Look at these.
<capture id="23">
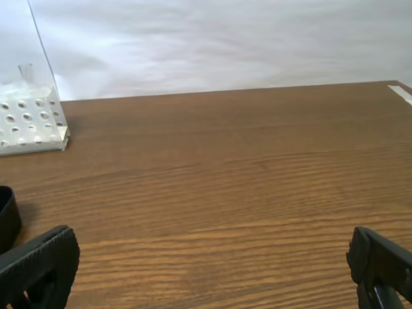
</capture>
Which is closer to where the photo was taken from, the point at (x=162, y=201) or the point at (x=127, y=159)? the point at (x=162, y=201)
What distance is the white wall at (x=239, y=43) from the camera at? 574 mm
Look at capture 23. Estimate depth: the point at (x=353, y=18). 576 mm
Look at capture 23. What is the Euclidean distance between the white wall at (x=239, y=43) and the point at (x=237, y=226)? 409 mm
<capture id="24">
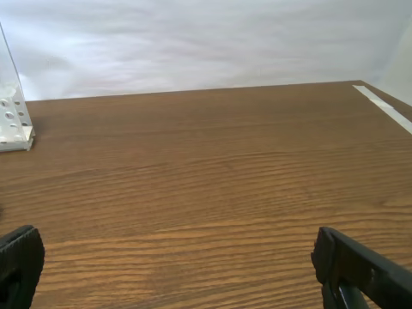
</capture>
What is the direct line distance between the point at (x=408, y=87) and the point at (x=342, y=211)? 509 mm
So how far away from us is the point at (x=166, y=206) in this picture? 328 mm
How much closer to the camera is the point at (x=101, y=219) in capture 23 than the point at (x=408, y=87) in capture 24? 370 mm
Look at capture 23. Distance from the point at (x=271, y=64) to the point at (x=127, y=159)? 381 mm
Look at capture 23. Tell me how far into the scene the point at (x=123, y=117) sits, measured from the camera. 524 mm
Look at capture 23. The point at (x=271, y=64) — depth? 609 mm
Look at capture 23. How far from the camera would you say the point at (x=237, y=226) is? 306 mm
